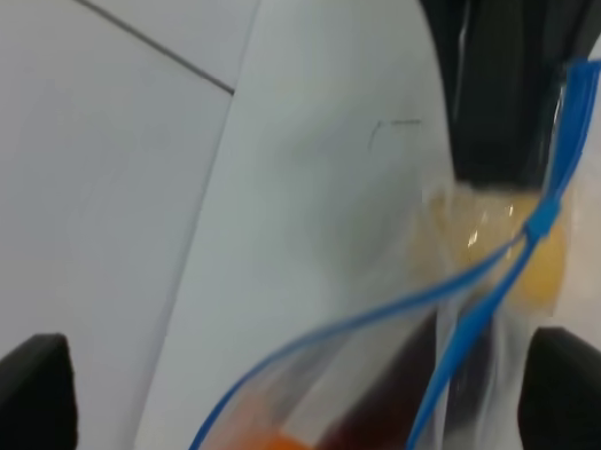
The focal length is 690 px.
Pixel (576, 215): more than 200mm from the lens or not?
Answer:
Yes
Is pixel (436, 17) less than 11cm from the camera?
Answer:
No
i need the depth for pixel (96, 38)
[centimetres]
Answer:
Approximately 63.3cm
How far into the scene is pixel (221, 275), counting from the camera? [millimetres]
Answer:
Approximately 527mm
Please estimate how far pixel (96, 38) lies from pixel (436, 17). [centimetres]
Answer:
Approximately 47.3cm
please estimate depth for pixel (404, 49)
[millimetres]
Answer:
Approximately 473mm
